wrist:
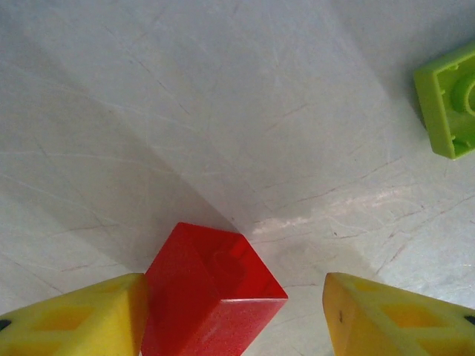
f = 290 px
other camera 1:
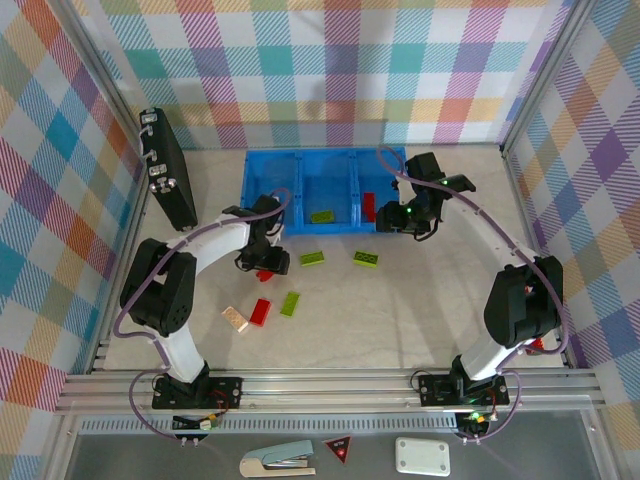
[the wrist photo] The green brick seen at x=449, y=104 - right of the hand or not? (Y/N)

Y.

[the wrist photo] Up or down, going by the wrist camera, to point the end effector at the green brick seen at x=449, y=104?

Up.

